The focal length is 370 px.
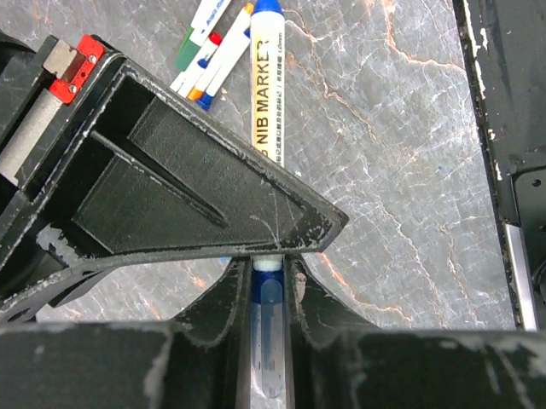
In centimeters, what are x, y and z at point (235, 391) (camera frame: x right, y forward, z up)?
(-0.7, 7.0, -3.6)

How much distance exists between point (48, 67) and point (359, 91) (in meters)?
0.267

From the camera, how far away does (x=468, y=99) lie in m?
0.293

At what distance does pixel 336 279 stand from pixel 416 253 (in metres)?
0.088

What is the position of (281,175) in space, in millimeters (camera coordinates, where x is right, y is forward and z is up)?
(2, 113, 9)

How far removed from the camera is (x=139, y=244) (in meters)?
0.122

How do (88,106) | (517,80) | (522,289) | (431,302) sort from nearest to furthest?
1. (88,106)
2. (517,80)
3. (522,289)
4. (431,302)

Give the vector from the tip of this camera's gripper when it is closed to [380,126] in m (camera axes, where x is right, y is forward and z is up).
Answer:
(0.096, 0.175, 0.088)

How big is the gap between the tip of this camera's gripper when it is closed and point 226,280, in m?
0.046

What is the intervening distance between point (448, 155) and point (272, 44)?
0.251 meters

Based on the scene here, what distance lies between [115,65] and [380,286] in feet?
1.112

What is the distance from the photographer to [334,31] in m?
0.311

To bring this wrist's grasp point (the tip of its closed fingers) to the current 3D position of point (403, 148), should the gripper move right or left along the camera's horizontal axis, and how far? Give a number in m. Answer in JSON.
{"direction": "right", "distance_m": 0.116}

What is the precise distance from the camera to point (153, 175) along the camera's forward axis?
11.6cm

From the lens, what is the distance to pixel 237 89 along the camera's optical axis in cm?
35.9

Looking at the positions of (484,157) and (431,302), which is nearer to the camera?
(484,157)

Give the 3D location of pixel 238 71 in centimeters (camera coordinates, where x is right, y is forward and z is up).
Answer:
(-3.3, 35.2, 12.7)

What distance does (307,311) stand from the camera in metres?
0.082

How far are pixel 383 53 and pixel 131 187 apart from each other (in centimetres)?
25.8

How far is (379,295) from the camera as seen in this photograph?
38.2cm

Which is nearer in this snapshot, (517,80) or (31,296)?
(31,296)

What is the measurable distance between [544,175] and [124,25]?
0.411 meters

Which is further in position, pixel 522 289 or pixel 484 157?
pixel 522 289

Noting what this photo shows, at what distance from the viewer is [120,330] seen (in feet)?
0.116

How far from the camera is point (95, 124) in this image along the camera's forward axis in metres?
0.107

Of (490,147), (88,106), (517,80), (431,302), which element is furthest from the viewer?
(431,302)

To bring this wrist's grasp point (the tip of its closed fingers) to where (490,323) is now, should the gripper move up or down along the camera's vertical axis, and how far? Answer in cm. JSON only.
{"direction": "down", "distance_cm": 9.5}
